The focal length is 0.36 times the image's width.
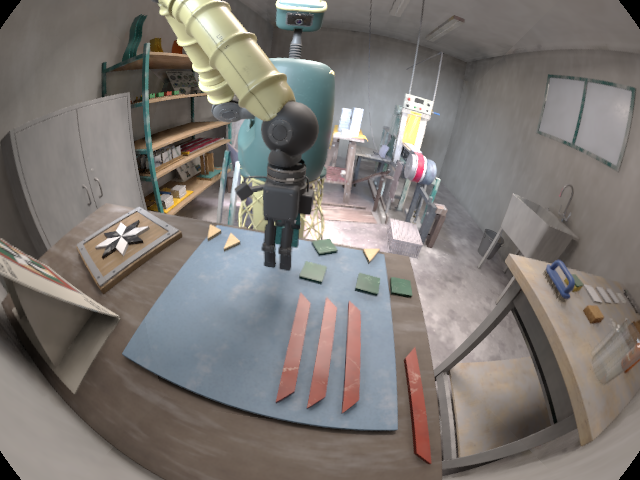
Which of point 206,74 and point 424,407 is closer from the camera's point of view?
point 424,407

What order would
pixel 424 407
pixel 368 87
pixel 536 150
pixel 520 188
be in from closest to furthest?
pixel 424 407, pixel 536 150, pixel 520 188, pixel 368 87

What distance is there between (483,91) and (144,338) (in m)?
4.65

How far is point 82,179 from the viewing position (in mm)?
720

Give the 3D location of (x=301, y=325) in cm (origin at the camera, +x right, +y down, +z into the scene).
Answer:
(-3.1, 14.5, 37.3)

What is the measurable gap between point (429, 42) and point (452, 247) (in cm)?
362.8

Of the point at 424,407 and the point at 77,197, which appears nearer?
the point at 424,407

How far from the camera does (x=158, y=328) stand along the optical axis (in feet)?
1.05

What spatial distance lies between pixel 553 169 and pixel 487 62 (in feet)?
8.10

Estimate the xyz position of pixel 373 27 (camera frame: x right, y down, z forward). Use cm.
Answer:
(91.7, -364.3, 269.4)

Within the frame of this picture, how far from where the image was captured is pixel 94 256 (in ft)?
1.32

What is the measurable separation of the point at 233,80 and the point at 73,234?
30.85 inches

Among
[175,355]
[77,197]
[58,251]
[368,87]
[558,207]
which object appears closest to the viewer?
[175,355]

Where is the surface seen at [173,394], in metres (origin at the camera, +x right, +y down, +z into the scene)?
(-0.221, 0.234, 0.244)

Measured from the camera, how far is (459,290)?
1723 millimetres

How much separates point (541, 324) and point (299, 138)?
0.74 meters

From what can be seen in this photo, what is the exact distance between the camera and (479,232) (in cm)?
269.1

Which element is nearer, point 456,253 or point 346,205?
point 456,253

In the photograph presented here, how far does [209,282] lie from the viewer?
1.413 ft

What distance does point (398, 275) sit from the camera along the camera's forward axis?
1.755 feet

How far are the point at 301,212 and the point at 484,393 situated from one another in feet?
4.05

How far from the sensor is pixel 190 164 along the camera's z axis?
211.0cm

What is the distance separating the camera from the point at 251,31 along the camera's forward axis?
98.14 inches
